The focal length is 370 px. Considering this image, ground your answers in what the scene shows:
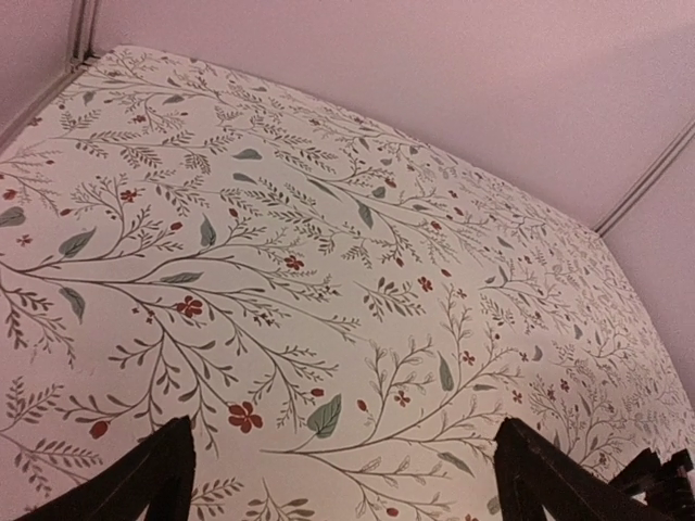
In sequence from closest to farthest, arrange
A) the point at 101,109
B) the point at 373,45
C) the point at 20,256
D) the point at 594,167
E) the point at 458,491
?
the point at 20,256 < the point at 458,491 < the point at 101,109 < the point at 373,45 < the point at 594,167

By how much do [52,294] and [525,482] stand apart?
0.792ft

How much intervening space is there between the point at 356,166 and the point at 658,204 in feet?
2.774

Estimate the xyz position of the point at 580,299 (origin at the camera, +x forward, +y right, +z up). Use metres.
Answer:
(0.492, 0.365, -0.067)

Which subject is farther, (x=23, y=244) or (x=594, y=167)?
(x=594, y=167)

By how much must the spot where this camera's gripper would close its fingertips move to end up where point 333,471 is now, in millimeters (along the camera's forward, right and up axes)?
(92, -6, -71)

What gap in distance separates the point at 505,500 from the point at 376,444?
0.140 meters

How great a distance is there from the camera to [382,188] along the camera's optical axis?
416mm

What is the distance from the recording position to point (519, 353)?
1.096 feet

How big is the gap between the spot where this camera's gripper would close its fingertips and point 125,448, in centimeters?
12.7

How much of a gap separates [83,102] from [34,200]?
146 mm

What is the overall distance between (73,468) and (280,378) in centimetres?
13.0

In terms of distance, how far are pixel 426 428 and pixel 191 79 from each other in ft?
1.467

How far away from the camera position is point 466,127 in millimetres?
592

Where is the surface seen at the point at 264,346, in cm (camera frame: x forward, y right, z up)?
(22.1, -4.9, -5.6)

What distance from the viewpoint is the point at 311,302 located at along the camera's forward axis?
0.262 meters

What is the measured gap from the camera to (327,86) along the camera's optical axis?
0.510 m

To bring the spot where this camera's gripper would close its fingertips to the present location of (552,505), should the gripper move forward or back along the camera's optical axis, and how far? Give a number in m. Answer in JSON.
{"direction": "back", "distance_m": 0.034}

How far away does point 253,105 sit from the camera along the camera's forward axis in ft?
1.359

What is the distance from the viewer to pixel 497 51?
487mm

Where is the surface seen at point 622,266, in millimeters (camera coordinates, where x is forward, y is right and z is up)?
(782, 728, -29)

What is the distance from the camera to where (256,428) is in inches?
7.27

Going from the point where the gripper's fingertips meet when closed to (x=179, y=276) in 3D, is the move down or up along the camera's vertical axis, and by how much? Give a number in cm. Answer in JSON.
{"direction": "up", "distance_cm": 3.8}

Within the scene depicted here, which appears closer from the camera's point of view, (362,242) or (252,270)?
(252,270)

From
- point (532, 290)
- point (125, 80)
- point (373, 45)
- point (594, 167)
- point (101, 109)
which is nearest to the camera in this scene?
point (101, 109)

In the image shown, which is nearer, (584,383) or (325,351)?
(325,351)

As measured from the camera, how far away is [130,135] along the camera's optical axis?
0.942 ft
